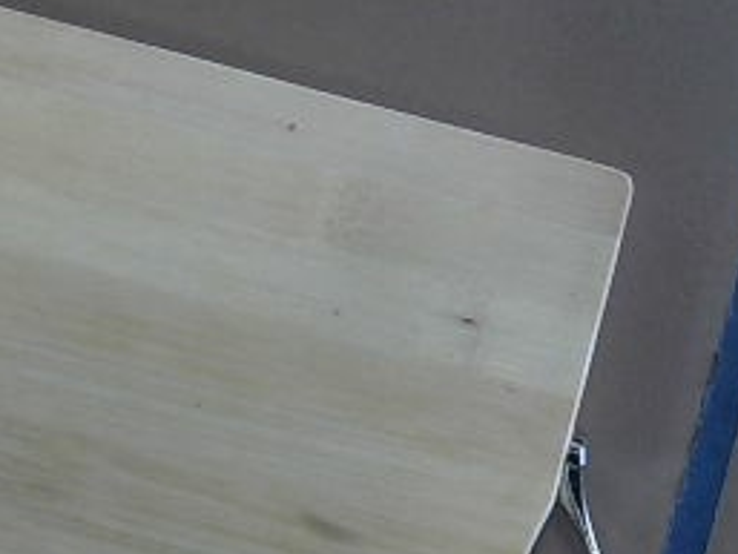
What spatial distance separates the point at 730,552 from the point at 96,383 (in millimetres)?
156

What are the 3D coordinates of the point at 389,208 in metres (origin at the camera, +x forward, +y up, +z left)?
(0.311, 0.016, -0.005)

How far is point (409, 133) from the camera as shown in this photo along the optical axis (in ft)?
1.025

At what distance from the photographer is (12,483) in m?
0.313

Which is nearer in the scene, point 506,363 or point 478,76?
point 506,363

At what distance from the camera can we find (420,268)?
30.9 cm

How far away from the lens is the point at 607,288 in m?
0.308

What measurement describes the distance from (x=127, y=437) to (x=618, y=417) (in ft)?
0.379

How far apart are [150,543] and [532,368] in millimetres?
96

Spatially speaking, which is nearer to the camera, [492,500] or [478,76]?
[492,500]

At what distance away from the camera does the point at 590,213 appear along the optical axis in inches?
12.15

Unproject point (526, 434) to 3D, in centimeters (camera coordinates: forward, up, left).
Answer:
(30.5, -3.7, -3.6)

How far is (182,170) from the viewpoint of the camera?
1.036 feet

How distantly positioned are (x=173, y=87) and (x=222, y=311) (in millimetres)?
53

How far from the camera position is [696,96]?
322 mm

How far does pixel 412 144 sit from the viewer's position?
312mm

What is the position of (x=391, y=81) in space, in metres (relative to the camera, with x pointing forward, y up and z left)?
(0.330, 0.047, -0.006)

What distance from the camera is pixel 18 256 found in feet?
1.040

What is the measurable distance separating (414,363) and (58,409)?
82 mm

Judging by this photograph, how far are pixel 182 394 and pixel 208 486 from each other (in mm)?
22
